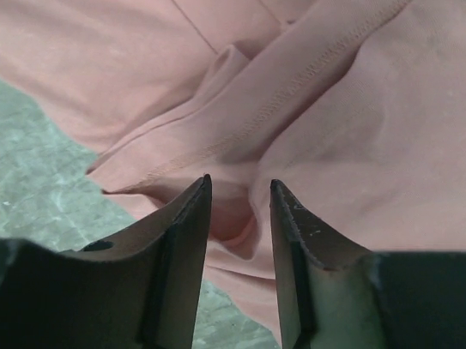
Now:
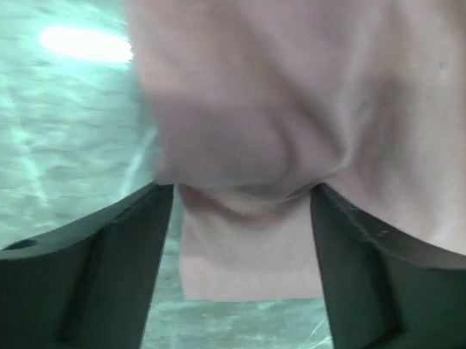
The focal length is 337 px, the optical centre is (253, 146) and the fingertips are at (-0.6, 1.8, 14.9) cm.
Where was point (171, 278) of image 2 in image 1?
[236, 323]
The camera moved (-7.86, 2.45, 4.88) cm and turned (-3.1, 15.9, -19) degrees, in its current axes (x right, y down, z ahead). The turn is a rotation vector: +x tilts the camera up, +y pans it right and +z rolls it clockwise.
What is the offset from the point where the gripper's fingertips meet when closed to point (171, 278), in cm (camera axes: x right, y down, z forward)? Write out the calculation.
Same point in image 1: (236, 323)
Lens distortion: small
Corrected for the turn = (236, 323) rotated by (3.1, -15.9, 19) degrees = (83, 282)
Parallax in x = 83 − 171 = -88 px
Pixels from centre = 83 − 253 = -170 px
Depth = (focal length × move right − pixels from centre × move ahead) / parallax = (337 × (-7.86) − (-170) × 4.88) / (-88) = (-2648.82 − (-829.6)) / (-88) = -1819.22 / (-88) = 20.7 cm
Right of the camera = (x − centre x) × depth / focal length = (171 − 253) × 20.7 / 337 = -5.0 cm
Down from the camera = (y − centre y) × depth / focal length = (278 − 146) × 20.7 / 337 = 8.1 cm
From the fingertips = (right, down, depth) − fingertips = (-5.0, 8.1, 20.7) − (-0.6, 1.8, 14.9) = (-4.4, 6.3, 5.8) cm
Is that point where the fingertips would close? no
